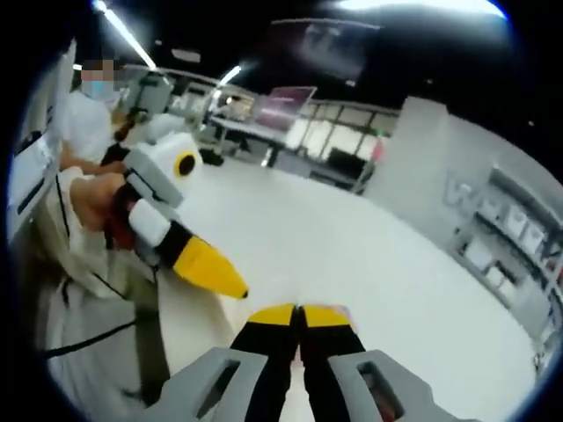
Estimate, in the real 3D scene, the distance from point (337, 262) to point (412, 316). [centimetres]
Roughly 15.3 cm.
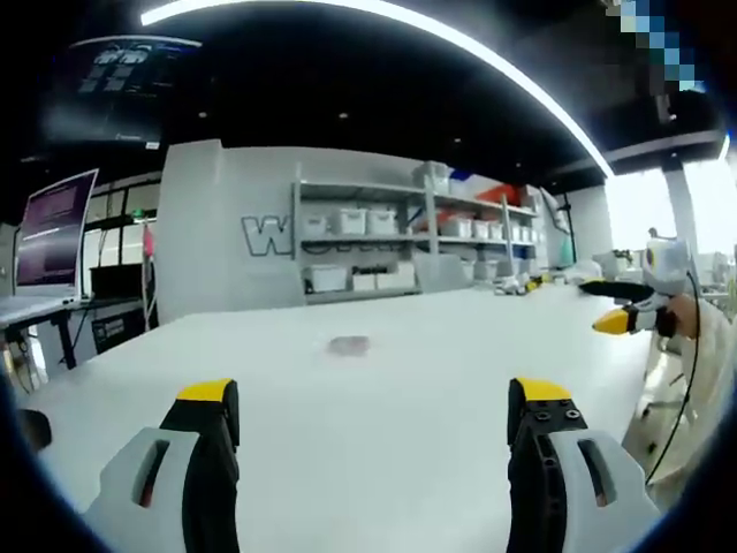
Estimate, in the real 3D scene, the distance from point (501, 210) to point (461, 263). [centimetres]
Roughly 233.1 cm.
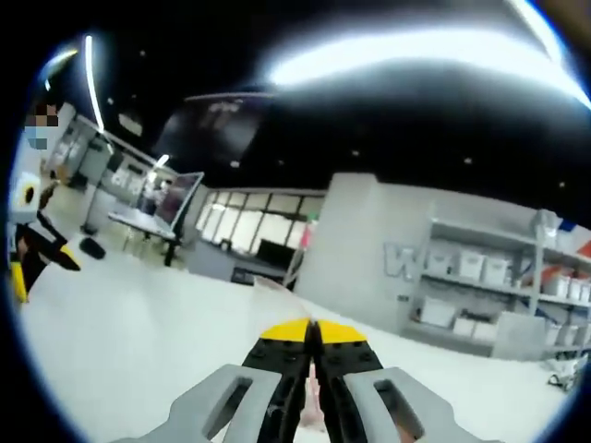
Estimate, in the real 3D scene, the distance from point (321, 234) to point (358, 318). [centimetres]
Roughly 137.8 cm.
